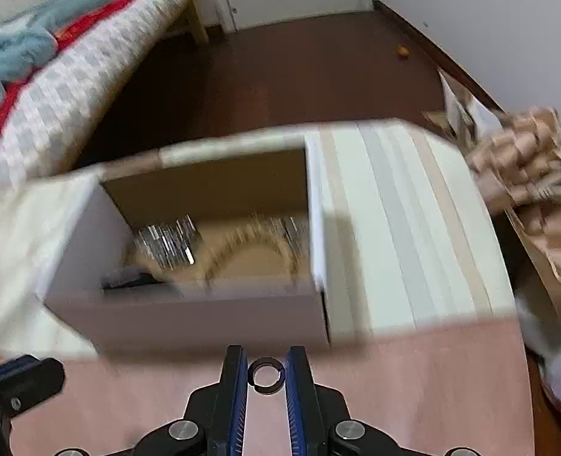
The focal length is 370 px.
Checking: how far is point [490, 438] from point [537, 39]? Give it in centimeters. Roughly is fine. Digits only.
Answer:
96
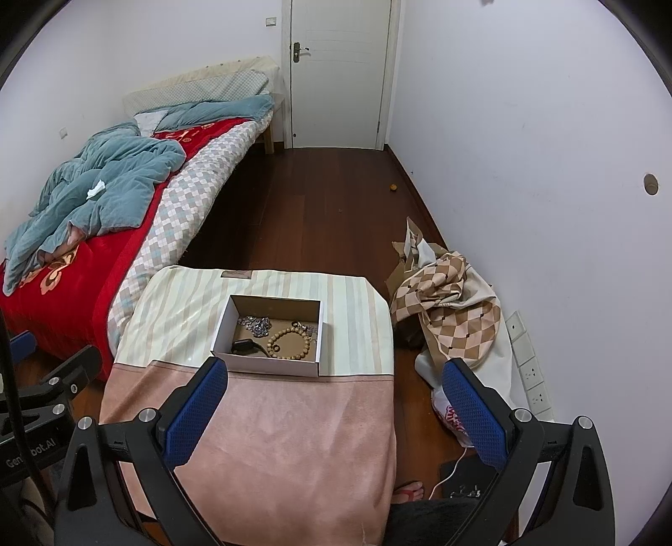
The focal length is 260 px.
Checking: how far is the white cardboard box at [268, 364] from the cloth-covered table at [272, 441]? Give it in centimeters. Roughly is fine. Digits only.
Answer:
13
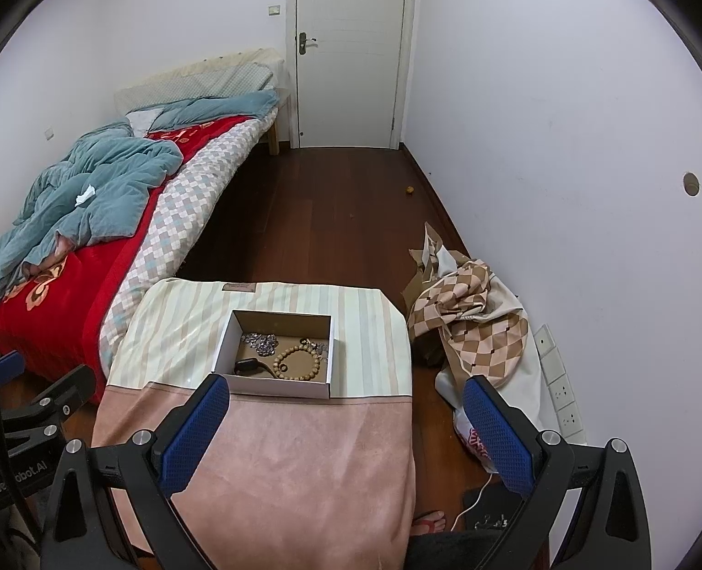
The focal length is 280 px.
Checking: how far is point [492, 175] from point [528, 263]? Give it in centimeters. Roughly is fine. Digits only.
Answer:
41
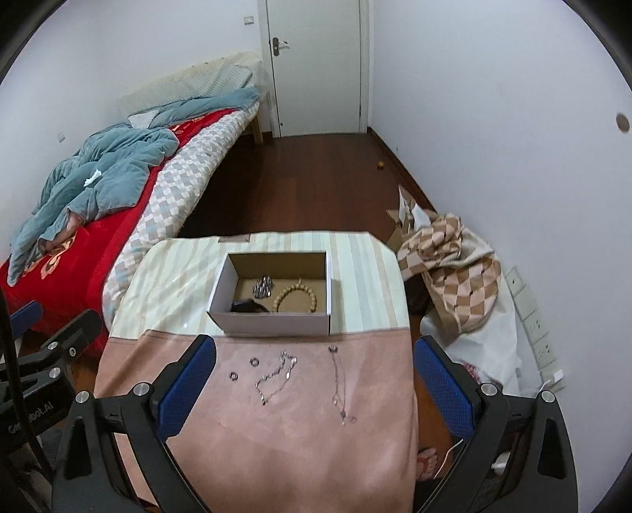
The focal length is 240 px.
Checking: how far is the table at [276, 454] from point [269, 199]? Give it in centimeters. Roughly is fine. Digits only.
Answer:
135
